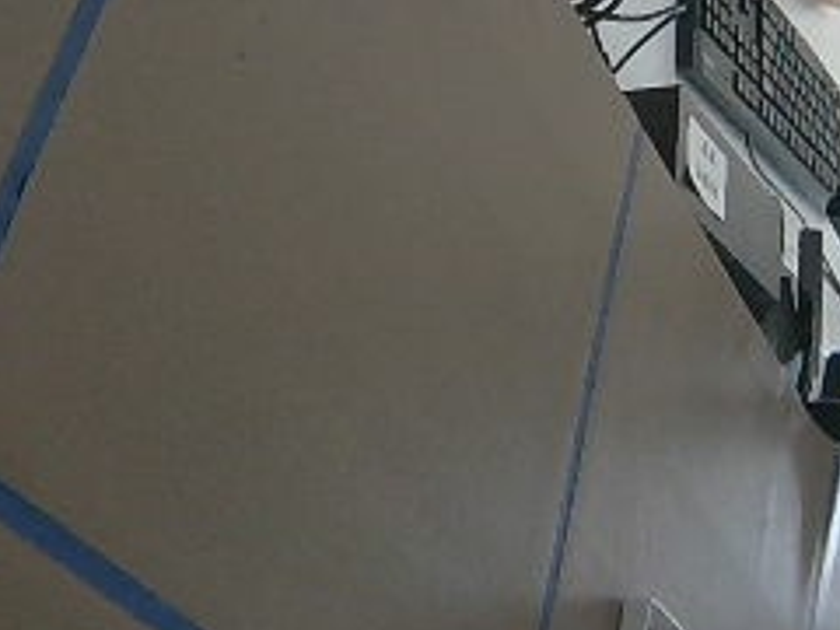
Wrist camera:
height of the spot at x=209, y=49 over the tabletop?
approx. 0.000 metres
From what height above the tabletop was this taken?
approx. 0.333 metres
